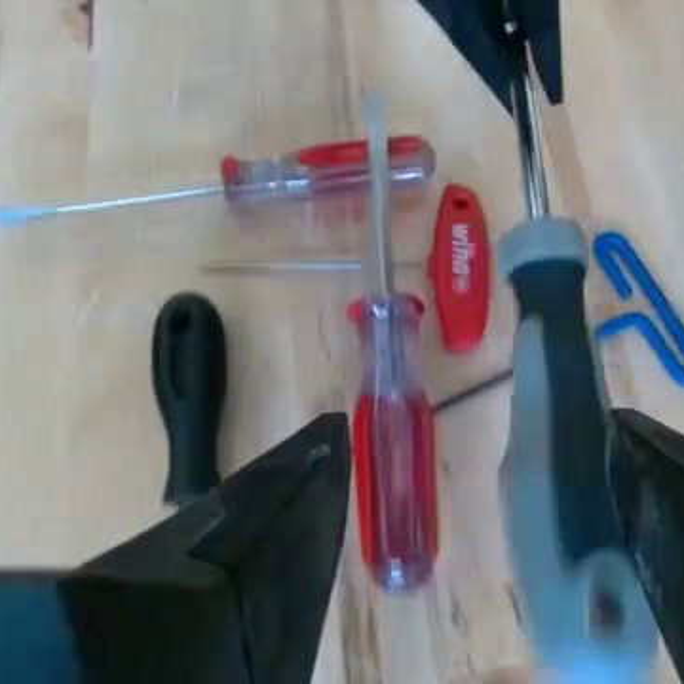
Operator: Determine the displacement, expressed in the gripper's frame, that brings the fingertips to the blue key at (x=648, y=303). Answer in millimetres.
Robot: right by 92 millimetres, down by 27 millimetres, forward by 167 millimetres
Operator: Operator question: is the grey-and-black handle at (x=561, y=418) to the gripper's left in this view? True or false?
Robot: false
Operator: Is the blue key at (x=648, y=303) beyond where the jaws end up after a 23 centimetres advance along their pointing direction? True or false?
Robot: false
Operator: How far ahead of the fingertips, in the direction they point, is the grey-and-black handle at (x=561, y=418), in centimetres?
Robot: approximately 1.1 centimetres
